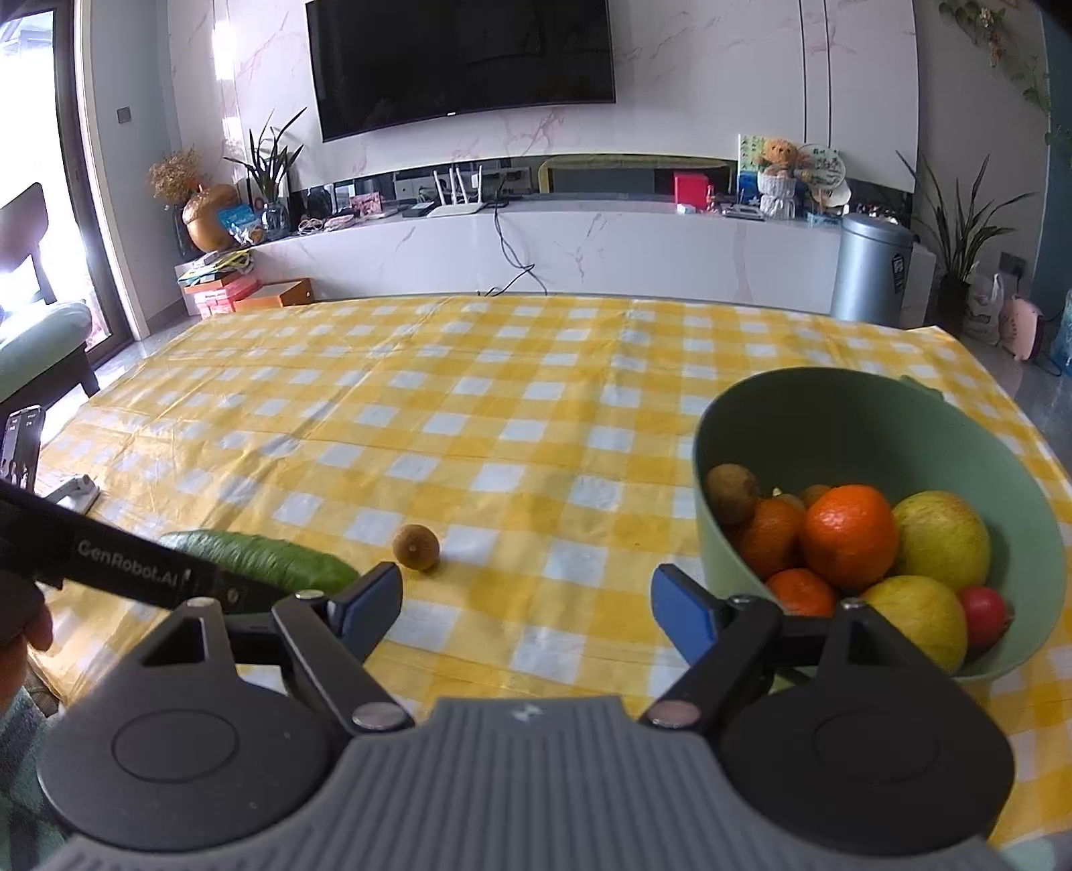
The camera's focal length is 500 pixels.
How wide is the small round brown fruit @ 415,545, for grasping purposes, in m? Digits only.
0.025

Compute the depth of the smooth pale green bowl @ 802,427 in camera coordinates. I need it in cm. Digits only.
25.9

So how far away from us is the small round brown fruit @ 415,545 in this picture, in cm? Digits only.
25.4

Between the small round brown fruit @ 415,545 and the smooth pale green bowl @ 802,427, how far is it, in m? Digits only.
0.225

